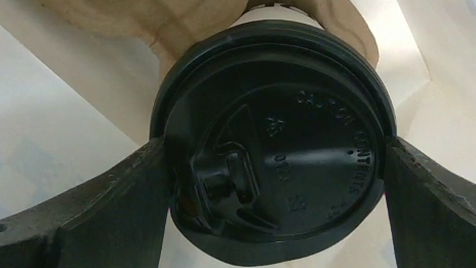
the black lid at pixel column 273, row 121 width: 7 cm
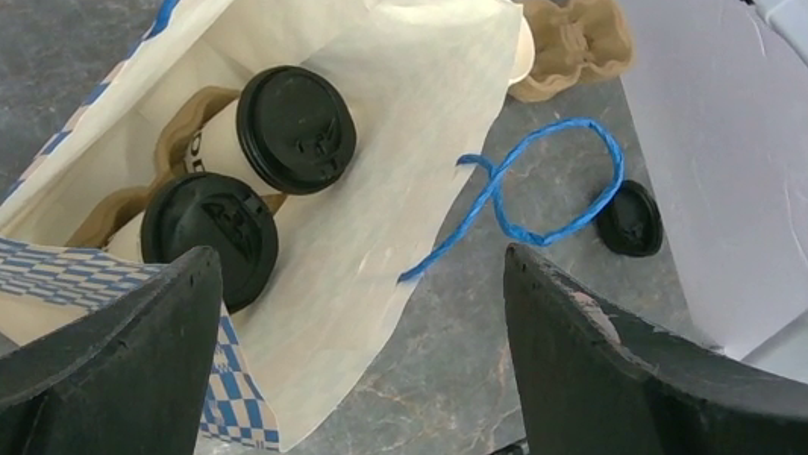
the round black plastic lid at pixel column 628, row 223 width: 8 cm
